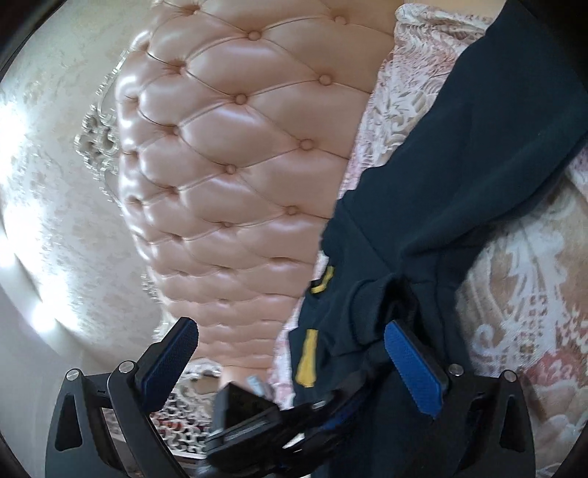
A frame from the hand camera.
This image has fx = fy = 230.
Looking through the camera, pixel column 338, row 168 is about 14.9 in away.
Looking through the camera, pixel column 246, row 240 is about 18.9 in away.
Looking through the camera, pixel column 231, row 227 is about 18.3 in away.
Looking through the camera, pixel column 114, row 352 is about 56.0 in away.
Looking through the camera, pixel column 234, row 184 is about 15.8 in away.
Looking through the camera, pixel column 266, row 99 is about 12.0 in away.
